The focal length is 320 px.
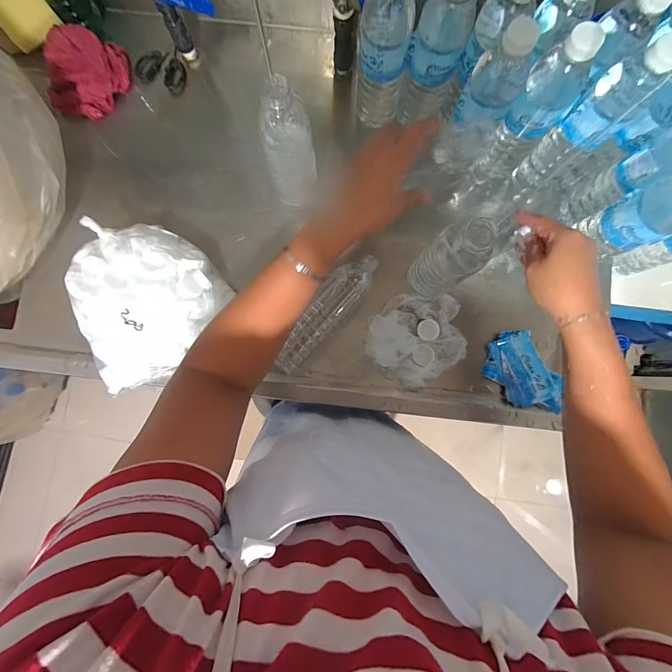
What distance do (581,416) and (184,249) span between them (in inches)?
20.39

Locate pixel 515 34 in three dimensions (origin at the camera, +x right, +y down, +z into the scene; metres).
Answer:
(0.174, -0.292, 0.314)

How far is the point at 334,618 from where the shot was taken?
156 mm

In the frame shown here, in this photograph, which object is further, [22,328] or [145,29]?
[145,29]

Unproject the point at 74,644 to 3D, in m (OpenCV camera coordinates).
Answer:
(-0.104, 0.123, 0.129)

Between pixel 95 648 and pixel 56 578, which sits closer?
pixel 95 648

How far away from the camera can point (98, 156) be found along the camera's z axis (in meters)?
0.52

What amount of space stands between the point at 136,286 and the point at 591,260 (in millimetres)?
524

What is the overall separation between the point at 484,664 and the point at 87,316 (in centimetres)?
51.5

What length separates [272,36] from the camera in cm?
53.1

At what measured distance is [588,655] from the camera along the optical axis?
0.18 m

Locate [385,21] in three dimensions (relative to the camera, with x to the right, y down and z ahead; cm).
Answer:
(5.4, -34.8, 35.8)

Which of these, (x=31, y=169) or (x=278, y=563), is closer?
(x=278, y=563)

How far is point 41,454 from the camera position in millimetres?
1317

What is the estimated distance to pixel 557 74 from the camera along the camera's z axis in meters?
0.34

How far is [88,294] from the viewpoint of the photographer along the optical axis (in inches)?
16.56

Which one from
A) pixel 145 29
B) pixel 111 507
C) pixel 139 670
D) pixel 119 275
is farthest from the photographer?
pixel 145 29

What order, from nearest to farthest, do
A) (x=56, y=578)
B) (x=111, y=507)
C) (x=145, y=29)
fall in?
(x=56, y=578)
(x=111, y=507)
(x=145, y=29)

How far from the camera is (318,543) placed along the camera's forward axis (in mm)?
195

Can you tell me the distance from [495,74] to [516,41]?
3.3 centimetres

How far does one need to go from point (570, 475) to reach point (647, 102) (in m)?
0.42

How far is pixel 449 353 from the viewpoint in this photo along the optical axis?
1.569ft

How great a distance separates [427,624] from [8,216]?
0.59 m
